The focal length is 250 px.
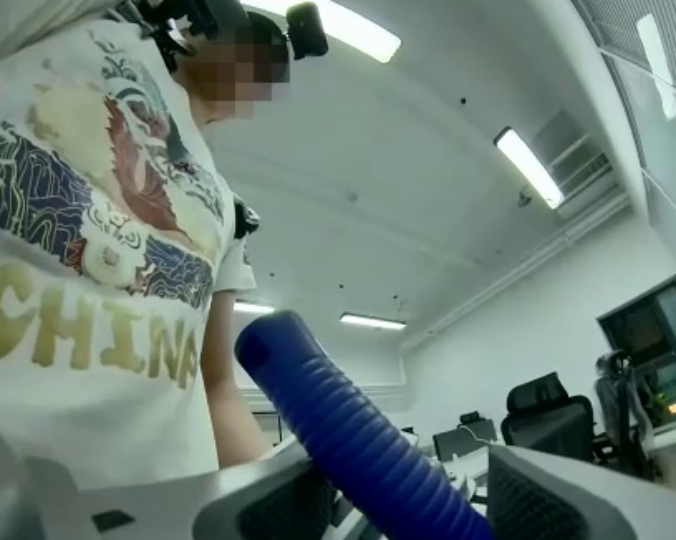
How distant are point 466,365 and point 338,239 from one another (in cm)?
310.2

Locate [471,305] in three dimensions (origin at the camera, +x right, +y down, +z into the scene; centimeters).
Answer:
(232.0, 57.0, 391.0)

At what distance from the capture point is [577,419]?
25.32 inches

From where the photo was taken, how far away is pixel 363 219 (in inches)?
132.33

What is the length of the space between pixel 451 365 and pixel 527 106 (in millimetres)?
4253

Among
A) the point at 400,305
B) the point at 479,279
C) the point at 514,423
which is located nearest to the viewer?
the point at 514,423

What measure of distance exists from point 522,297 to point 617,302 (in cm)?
143.0

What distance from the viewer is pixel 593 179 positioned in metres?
2.088

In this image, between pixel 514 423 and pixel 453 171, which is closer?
pixel 514 423

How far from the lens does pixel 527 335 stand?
2.937m

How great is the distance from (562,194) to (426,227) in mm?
1836

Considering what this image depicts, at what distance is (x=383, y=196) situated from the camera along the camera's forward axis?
122.97 inches

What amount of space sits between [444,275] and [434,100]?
284.0cm

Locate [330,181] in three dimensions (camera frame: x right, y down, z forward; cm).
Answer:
(-10.7, -103.3, 297.3)

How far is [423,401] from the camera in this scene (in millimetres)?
4497

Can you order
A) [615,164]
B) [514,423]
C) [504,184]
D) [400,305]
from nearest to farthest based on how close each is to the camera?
1. [514,423]
2. [615,164]
3. [504,184]
4. [400,305]

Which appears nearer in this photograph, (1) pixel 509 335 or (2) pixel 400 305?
(1) pixel 509 335

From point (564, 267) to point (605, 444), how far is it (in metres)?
2.563

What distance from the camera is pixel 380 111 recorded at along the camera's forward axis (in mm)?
2391

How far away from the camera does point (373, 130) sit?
2.537 metres

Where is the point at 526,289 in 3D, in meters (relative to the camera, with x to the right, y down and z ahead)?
(2.893, 0.188, 3.168)

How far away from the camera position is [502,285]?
341.5 cm

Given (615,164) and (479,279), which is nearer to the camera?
(615,164)
